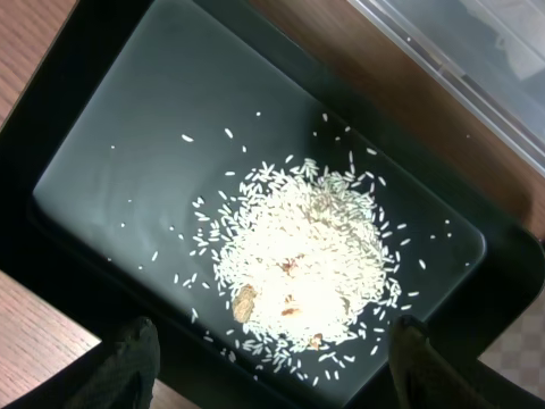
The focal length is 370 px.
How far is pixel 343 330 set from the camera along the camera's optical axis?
0.775ft

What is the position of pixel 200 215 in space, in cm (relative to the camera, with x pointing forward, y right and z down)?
(22.6, -4.4, 0.7)

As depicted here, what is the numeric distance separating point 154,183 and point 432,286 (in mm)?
183

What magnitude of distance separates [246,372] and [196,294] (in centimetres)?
6.3

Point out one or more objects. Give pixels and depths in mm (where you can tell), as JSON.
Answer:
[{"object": "shallow black tray", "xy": [6, 205], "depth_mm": 216}, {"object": "clear plastic tub", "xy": [517, 92]}]

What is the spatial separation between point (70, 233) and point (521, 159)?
0.279m

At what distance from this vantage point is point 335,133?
0.705 ft

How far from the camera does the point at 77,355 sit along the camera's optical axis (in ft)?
0.826

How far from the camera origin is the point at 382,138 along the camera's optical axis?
8.13 inches

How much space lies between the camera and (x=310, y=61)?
0.181 metres

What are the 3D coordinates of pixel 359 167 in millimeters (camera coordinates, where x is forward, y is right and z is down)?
(218, 51, -22)

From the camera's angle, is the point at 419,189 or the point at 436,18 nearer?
the point at 436,18

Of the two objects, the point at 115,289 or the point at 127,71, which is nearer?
the point at 127,71

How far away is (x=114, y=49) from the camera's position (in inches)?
8.14

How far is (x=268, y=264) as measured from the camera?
0.746 feet

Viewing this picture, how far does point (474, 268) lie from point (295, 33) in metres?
0.177

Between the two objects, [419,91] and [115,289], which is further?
[115,289]

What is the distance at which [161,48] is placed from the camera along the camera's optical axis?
20.9cm
